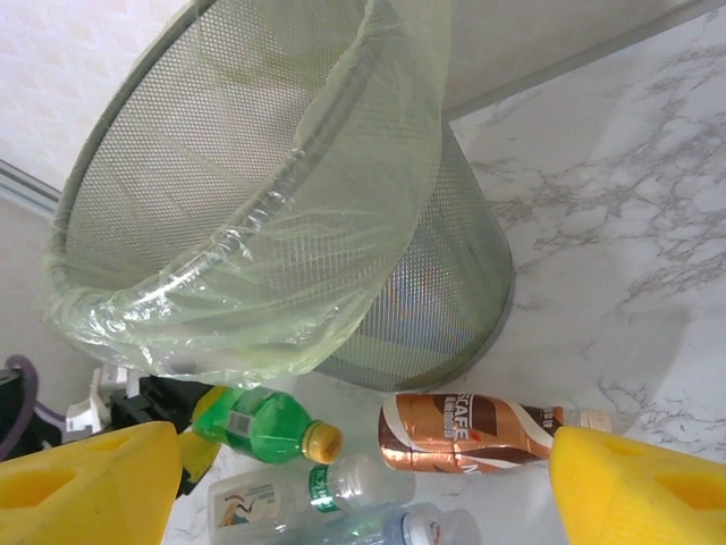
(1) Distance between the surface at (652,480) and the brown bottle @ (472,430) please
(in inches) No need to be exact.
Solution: 10 inches
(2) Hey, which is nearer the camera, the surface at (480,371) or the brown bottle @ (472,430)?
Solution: the brown bottle @ (472,430)
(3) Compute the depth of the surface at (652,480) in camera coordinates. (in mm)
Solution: 67 millimeters
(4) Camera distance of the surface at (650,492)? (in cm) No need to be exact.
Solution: 6 centimeters
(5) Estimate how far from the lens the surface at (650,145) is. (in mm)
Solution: 389 millimeters
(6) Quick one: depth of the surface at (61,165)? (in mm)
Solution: 691 millimeters
